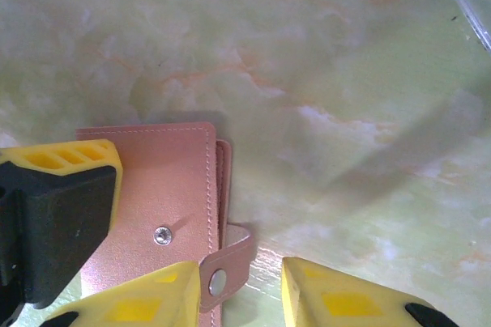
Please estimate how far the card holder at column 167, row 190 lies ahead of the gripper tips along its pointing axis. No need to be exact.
About 2 inches
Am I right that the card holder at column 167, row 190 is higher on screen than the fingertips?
Yes
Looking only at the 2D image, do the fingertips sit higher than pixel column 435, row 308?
Yes
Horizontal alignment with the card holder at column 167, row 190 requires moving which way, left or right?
Left
